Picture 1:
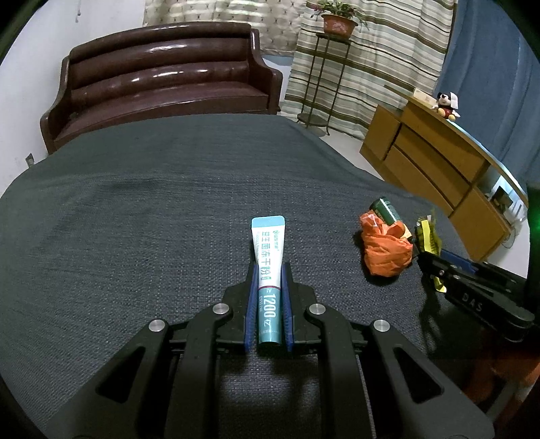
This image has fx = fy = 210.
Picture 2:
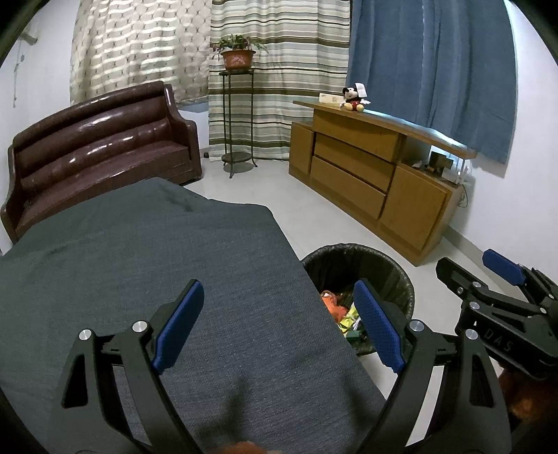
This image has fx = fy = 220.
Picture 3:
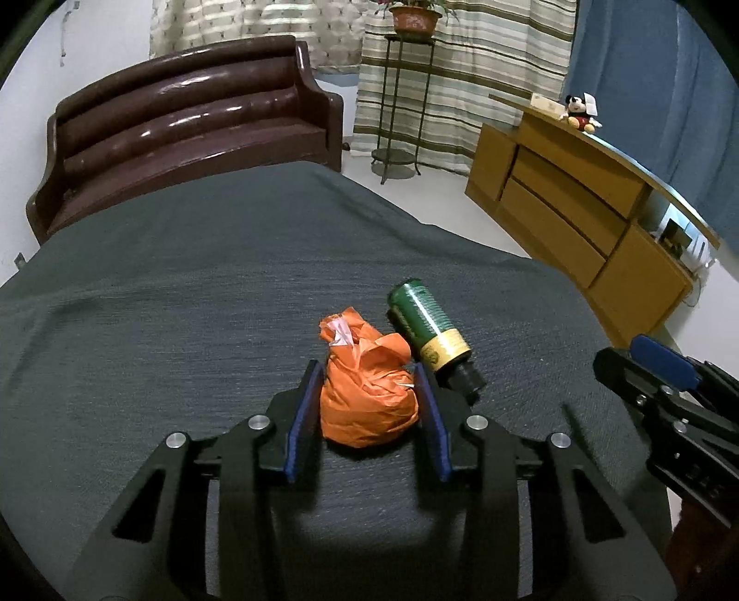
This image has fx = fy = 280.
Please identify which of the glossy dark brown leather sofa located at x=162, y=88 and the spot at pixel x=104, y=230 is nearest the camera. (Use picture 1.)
the spot at pixel x=104, y=230

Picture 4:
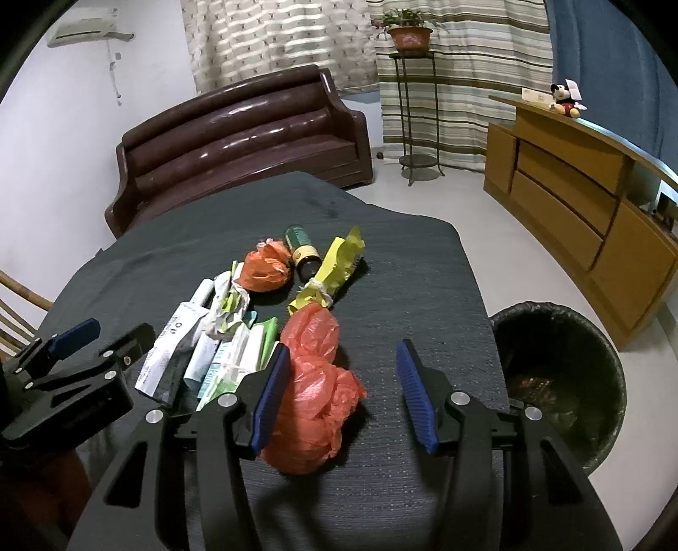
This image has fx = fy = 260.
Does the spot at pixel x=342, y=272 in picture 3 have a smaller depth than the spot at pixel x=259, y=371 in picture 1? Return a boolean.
false

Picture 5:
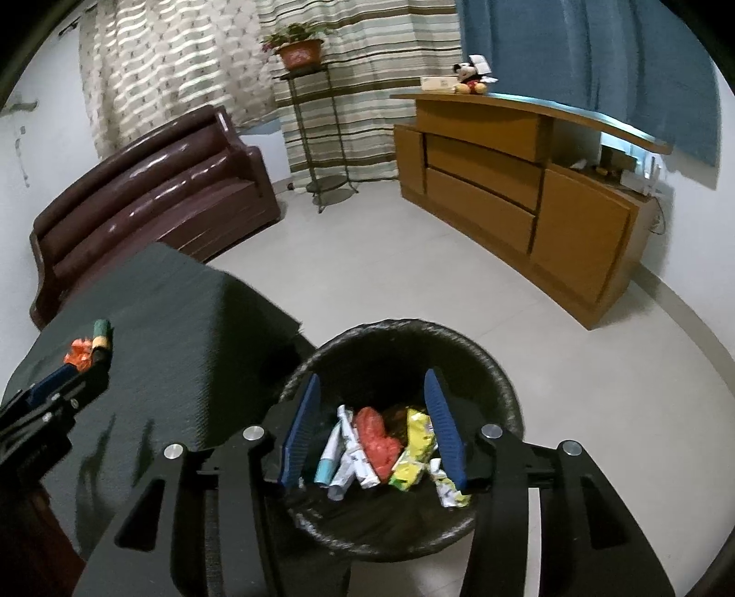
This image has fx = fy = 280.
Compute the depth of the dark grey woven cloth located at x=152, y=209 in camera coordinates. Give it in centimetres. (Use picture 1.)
around 17.3 centimeters

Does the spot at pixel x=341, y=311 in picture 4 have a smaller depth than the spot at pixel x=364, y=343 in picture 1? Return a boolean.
false

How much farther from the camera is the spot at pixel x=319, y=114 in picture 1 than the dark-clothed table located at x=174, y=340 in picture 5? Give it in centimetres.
163.0 centimeters

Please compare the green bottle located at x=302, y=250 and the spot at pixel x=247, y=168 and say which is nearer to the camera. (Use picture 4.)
the green bottle located at x=302, y=250

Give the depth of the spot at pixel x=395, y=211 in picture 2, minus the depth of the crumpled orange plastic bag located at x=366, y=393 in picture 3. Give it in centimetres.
97.5 centimeters

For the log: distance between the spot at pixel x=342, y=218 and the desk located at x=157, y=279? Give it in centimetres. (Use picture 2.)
around 130.8 centimeters

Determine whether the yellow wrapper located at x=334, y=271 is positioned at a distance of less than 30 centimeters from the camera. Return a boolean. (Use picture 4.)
true

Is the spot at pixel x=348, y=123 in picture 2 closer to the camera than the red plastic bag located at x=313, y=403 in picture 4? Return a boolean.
false

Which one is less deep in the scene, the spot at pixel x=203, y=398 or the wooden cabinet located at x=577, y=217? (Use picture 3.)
the spot at pixel x=203, y=398

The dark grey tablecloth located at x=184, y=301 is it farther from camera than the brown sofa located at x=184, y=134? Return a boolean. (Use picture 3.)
false

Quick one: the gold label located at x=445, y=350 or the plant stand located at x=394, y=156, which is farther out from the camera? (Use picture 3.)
the plant stand

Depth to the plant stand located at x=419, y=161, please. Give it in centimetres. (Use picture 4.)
around 167.3 centimeters

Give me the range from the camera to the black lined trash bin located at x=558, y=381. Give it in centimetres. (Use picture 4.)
around 26.5 centimeters

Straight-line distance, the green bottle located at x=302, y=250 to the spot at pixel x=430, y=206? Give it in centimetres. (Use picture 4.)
around 140.1 centimeters

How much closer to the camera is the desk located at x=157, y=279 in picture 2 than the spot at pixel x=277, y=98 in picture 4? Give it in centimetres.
137.9 centimeters

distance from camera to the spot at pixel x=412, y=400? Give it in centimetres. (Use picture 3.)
around 10.2 centimeters

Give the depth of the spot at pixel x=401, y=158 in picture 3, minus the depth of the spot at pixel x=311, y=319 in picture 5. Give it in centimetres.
58.7 centimeters

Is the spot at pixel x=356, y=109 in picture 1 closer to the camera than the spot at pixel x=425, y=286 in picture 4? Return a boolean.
false

